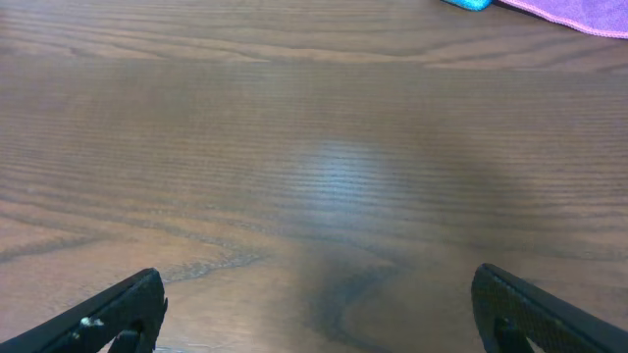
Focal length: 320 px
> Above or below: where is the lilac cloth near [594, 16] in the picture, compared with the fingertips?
above
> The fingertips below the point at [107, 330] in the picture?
no
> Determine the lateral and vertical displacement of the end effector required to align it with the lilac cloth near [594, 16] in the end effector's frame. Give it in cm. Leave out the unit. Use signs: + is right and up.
+26, +8
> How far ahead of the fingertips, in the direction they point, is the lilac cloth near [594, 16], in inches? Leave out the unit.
10
